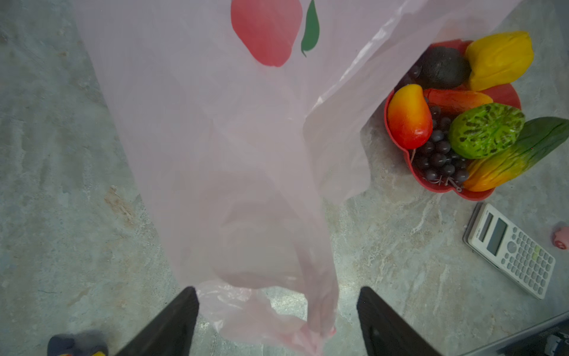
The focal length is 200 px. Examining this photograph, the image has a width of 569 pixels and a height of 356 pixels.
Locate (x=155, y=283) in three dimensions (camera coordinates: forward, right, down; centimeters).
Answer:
(25.7, -16.1, 12.1)

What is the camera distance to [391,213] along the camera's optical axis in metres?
0.324

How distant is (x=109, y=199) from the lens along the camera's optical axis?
0.842 ft

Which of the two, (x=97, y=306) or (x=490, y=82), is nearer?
(x=97, y=306)

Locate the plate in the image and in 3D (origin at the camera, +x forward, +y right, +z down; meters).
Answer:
(443, 187), at (0.292, 0.241, 0.006)

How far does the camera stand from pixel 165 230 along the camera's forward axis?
26.0cm

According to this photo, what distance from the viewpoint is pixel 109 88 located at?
269 mm

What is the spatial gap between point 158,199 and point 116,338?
0.164m

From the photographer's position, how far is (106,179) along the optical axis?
0.847 ft

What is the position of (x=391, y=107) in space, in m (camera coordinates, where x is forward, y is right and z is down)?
(0.282, 0.158, -0.101)

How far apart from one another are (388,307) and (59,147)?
378 mm

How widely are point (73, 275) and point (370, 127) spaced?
45.8cm

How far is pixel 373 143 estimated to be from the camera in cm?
33.1

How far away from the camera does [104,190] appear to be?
256 millimetres

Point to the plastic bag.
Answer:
[234,155]

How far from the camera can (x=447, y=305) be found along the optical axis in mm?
325

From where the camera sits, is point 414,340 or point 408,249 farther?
point 408,249

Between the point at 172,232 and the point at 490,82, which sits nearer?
the point at 172,232

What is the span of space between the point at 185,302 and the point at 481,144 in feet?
1.171
